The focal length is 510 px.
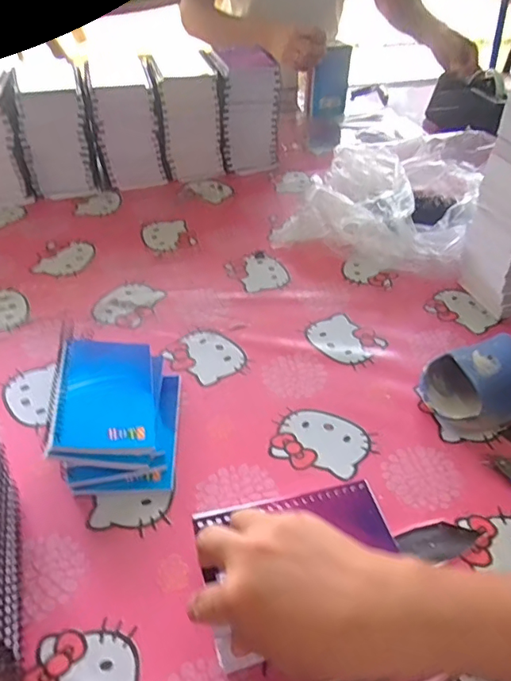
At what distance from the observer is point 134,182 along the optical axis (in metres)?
0.83

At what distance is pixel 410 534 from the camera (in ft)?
1.34

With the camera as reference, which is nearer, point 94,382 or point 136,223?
point 94,382

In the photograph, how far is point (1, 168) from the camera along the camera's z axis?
29.51 inches

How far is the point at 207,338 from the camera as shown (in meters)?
0.57

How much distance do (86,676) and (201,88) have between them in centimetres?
74.2

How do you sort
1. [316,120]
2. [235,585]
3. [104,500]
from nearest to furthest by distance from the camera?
[235,585]
[104,500]
[316,120]

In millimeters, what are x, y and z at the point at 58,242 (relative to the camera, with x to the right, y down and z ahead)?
(-275, -137, 712)

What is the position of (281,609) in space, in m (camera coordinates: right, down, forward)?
(0.012, 0.127, 0.241)

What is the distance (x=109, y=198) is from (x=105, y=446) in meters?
0.50

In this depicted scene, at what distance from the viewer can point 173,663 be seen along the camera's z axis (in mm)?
336

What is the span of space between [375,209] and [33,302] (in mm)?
452

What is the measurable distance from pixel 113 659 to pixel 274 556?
167 millimetres

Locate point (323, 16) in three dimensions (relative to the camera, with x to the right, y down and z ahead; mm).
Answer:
(169, -810, 1275)

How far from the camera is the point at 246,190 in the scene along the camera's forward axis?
0.85 m

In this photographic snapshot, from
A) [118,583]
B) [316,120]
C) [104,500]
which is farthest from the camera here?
[316,120]

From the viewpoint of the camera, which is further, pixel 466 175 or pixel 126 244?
pixel 466 175

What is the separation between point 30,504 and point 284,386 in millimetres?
254

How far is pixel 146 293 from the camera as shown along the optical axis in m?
0.63

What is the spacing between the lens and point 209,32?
1.25 metres

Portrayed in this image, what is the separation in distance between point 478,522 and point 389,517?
7.2 cm

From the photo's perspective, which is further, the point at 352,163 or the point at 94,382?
the point at 352,163

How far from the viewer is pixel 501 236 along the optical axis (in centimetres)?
56.8
